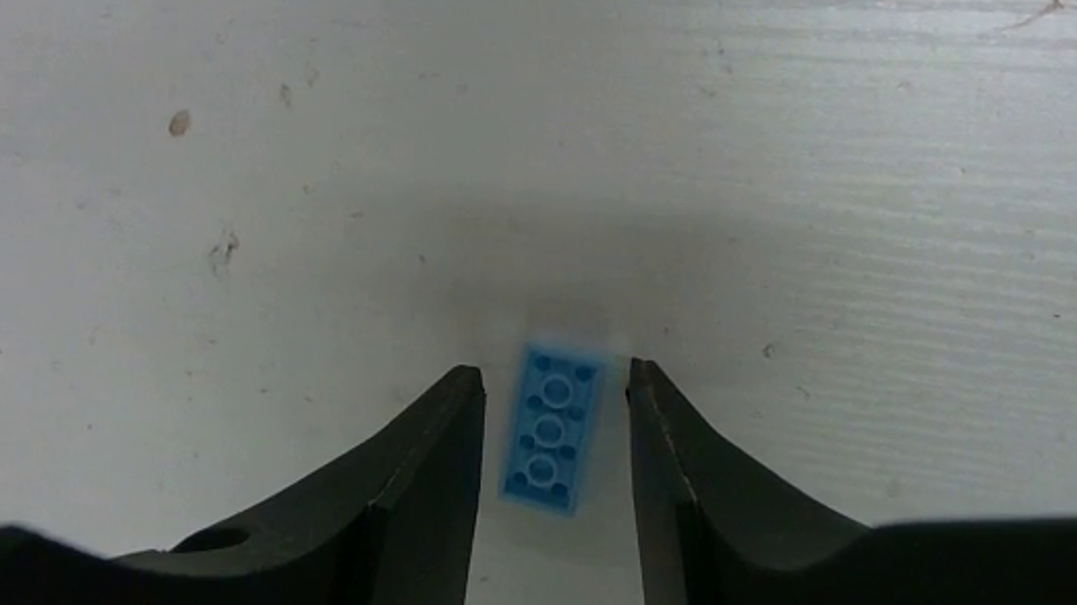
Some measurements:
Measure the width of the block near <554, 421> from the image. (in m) 0.015 m
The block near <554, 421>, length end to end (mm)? 32 mm
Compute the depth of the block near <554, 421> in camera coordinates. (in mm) 154 mm
